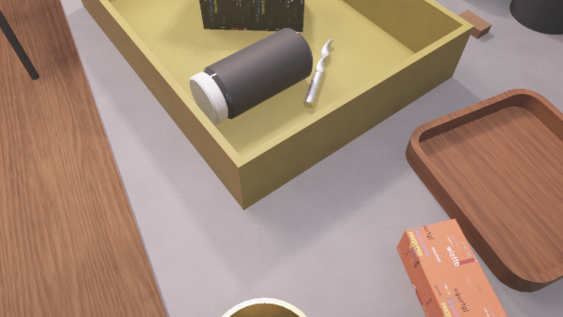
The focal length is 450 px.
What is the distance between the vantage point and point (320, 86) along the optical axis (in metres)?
0.530

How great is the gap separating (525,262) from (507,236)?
0.026 metres

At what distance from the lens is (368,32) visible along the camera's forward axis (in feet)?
1.918

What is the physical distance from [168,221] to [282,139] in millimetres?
138

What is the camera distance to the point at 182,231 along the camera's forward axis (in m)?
0.426

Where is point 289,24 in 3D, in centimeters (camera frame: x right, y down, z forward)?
(1.0, -17.2, 57.4)

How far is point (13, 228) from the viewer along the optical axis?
4.173 feet

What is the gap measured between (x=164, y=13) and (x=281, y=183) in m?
0.314

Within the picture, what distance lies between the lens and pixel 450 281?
14.31 inches

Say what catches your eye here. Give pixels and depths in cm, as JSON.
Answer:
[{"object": "tray", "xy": [527, 188], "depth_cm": 45.3}, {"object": "block", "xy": [478, 23], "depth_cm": 58.0}]

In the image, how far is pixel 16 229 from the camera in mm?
1271

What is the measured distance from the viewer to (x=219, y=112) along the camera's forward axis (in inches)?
18.02

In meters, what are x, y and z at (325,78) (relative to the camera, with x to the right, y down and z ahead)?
(0.051, -0.096, 0.538)

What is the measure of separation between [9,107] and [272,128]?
1400 millimetres

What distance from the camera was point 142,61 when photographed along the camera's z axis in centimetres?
48.0
